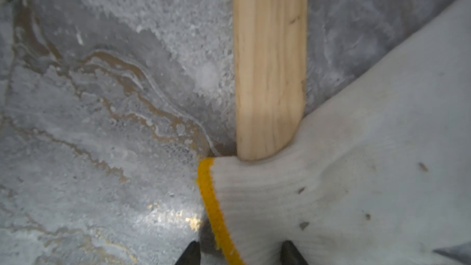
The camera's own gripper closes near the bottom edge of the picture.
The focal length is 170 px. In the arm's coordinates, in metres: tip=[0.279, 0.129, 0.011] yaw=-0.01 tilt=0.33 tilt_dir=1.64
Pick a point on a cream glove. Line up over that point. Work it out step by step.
Cream glove: at (379, 189)
Where the gripper would land: (242, 252)
Gap right in the image ~ 0.067 m
Gap up in the image ~ 0.036 m
Image right, in the arm's axes = (cos(yaw), sin(yaw)) = (cos(-0.01), sin(-0.01)) = (1.000, -0.010)
Image up, in the arm's axes = (-sin(yaw), cos(yaw)) = (0.010, 1.000)
Move = gap right * image right + gap up * image up = 0.067 * (1.000, -0.010) + 0.036 * (0.010, 1.000) = (0.067, 0.035) m
Goal = tip + move = (0.279, 0.129) + (0.067, 0.035) = (0.346, 0.164) m
Distance to move = sqrt(0.067**2 + 0.035**2) = 0.076 m
Lined up already (within 0.02 m)? 0.076 >= 0.02, so no
